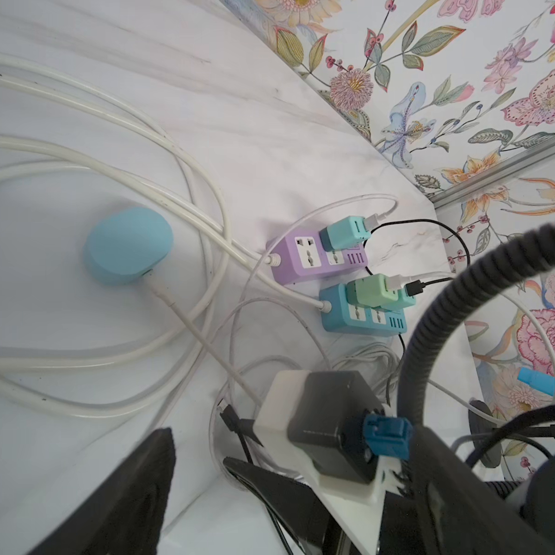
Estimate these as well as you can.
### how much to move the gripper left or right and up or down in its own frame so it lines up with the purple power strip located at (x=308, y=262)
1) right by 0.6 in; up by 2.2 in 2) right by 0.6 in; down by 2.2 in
2)

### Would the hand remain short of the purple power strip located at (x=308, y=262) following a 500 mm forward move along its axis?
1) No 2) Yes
1)

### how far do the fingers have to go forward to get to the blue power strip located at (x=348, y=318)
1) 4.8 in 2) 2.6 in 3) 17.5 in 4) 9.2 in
4)

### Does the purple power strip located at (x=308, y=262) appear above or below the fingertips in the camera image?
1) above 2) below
1)

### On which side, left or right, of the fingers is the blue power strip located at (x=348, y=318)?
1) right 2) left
1)

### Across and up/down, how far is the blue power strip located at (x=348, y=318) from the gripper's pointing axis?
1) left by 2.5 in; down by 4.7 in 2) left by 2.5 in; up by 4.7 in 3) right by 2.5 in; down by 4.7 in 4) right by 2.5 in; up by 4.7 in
3)

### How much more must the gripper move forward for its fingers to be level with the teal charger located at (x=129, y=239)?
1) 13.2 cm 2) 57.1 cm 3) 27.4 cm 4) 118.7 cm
1)

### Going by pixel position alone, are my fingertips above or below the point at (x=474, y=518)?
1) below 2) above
2)

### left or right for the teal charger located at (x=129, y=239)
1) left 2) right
1)

